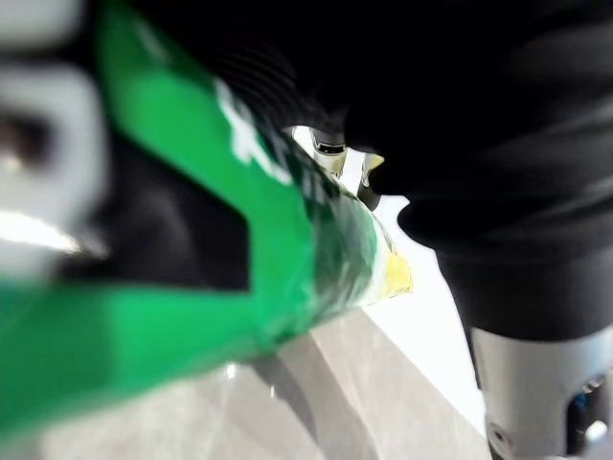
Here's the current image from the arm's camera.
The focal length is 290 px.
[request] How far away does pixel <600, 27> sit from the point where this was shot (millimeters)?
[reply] 37
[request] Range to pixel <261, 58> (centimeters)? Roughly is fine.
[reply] 6
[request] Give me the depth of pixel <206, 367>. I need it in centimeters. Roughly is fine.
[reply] 6
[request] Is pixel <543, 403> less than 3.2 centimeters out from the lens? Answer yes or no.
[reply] No
